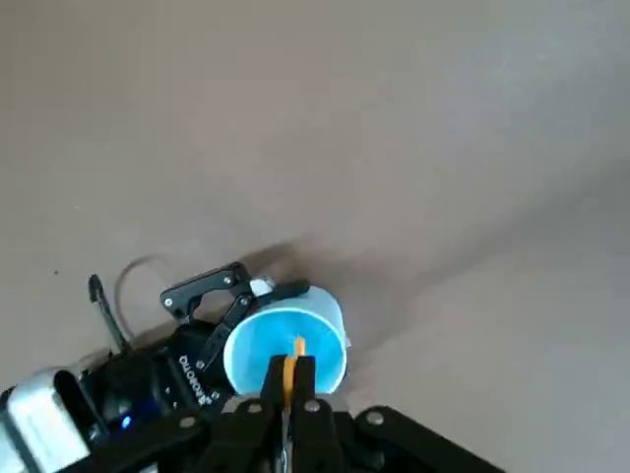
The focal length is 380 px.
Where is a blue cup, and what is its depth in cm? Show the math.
Pixel: (311, 315)
Edges: (227, 342), (346, 339)
Apparent size = √((346 − 227)² + (342 − 339)²) = 119 px
Real size ≈ 7.9 cm
Distance from the camera = focal length × real size / apparent size = 380 × 7.9 / 119 = 25.2 cm
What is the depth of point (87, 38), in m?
0.333
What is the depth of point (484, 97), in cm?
28.0
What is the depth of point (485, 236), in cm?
29.2
